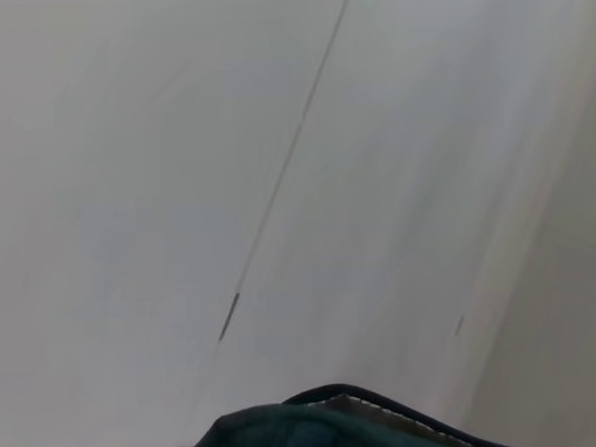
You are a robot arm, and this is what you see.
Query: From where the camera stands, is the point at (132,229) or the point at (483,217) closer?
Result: the point at (132,229)
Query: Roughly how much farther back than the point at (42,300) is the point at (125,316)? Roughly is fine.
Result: 8 centimeters
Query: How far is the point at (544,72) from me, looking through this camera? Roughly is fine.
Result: 124 centimeters
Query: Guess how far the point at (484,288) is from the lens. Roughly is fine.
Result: 142 centimeters
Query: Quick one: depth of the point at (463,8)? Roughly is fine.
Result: 87 centimeters
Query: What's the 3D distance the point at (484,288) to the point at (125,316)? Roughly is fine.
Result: 98 centimeters
